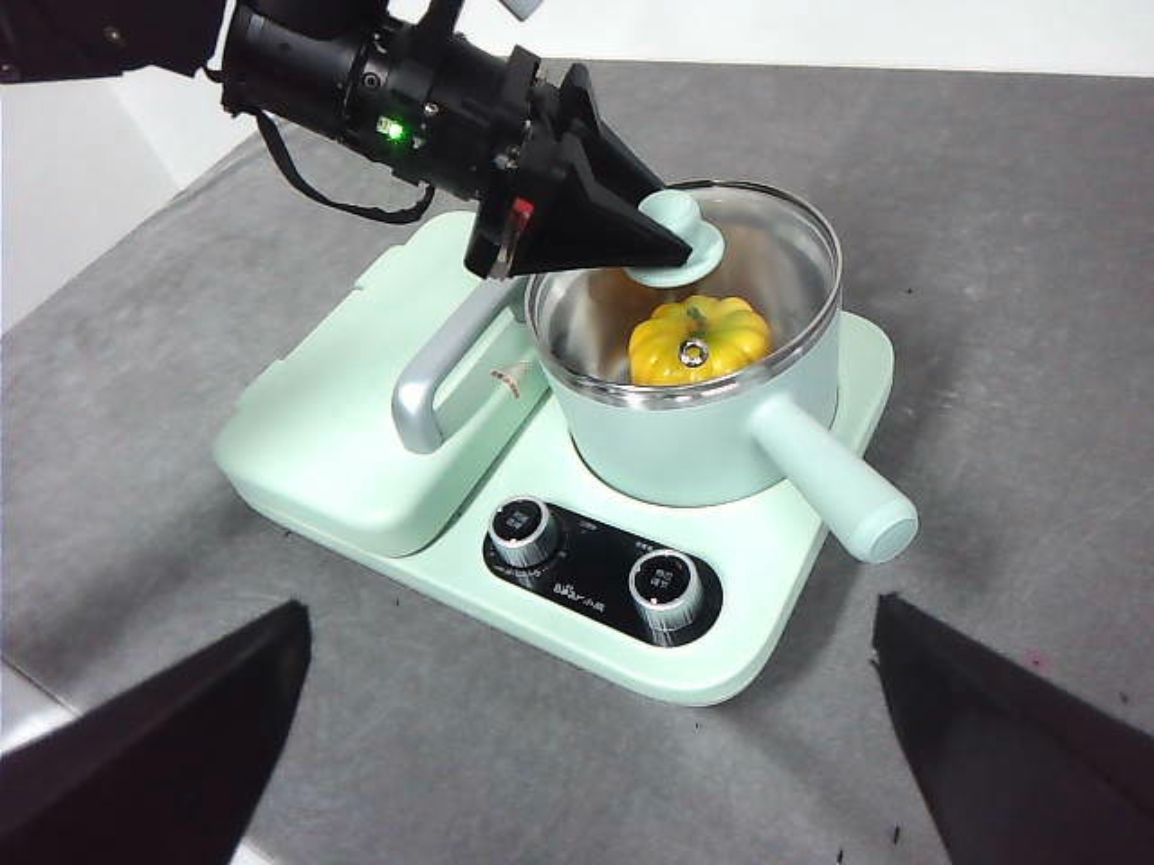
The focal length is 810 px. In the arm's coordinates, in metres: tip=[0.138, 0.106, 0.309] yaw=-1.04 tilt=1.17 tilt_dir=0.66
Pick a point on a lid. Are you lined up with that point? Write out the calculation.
Lid: pixel (778, 245)
Going straight down, the gripper lands: below the image
Gap right in the image: about 0.057 m
Gap up in the image: about 0.297 m
Image right, in the arm's axes = (cos(yaw), sin(yaw)) = (cos(-1.04), sin(-1.04)) = (0.506, -0.862)
Image up, in the arm's axes = (-sin(yaw), cos(yaw)) = (0.862, 0.506)
Move = gap right * image right + gap up * image up = 0.057 * (0.506, -0.862) + 0.297 * (0.862, 0.506) = (0.285, 0.101) m
New position = tip + move = (0.138, 0.106) + (0.285, 0.101) = (0.423, 0.207) m
Distance to move = sqrt(0.285^2 + 0.101^2) = 0.302 m
Lined up (within 0.02 m)? 0.302 >= 0.02, so no
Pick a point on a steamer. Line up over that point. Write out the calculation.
Steamer: pixel (704, 453)
Going straight down, the gripper lands: below the image
Gap right in the image: about 0.003 m
Gap up in the image: about 0.198 m
Image right, in the arm's axes = (cos(yaw), sin(yaw)) = (cos(-1.04), sin(-1.04)) = (0.506, -0.862)
Image up, in the arm's axes = (-sin(yaw), cos(yaw)) = (0.862, 0.506)
Move = gap right * image right + gap up * image up = 0.003 * (0.506, -0.862) + 0.198 * (0.862, 0.506) = (0.172, 0.098) m
New position = tip + move = (0.138, 0.106) + (0.172, 0.098) = (0.310, 0.204) m
Distance to move = sqrt(0.172^2 + 0.098^2) = 0.198 m
Lined up before the move (within 0.02 m)? 0.198 >= 0.02, so no
